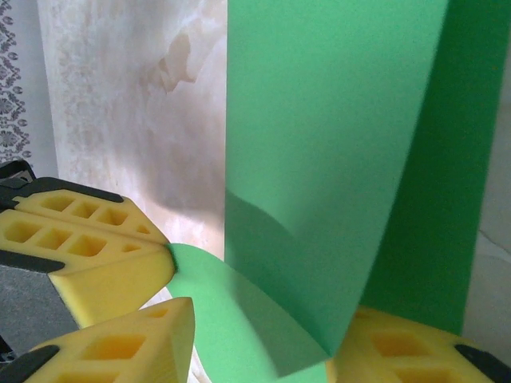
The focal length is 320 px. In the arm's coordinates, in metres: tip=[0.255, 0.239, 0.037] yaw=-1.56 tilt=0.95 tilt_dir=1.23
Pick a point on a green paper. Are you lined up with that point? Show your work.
Green paper: pixel (419, 279)
Where the gripper would land, going straight down: (310, 291)
Offset right in the picture ≈ 0.033 m
Offset up in the picture ≈ 0.016 m
Picture right, in the arm's axes = (cos(yaw), sin(yaw)) = (cos(-1.56), sin(-1.56)) = (0.011, -1.000)
Picture up, in the arm's axes = (-sin(yaw), cos(yaw)) = (1.000, 0.011)
Move = offset right × picture right + offset up × picture up = 0.033 × (0.011, -1.000) + 0.016 × (1.000, 0.011) = (0.016, -0.033) m
New position = tip + move = (0.255, 0.239) + (0.016, -0.033) = (0.271, 0.206) m
Length of the move = √(0.016² + (-0.033)²) = 0.037 m
Lined up (within 0.02 m)? 0.037 ≥ 0.02, so no
